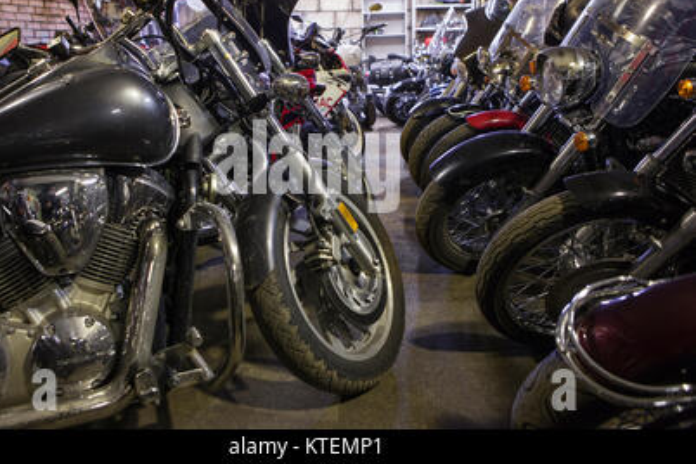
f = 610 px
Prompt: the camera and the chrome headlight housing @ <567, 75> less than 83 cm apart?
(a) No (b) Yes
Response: a

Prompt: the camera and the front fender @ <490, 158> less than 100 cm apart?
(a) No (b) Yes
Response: a

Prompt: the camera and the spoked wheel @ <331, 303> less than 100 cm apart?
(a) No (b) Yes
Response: a

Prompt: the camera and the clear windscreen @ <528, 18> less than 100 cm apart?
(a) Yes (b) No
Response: b

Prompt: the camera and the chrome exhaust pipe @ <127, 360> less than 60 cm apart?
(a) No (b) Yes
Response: a

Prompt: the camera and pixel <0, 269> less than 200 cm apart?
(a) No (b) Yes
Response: b

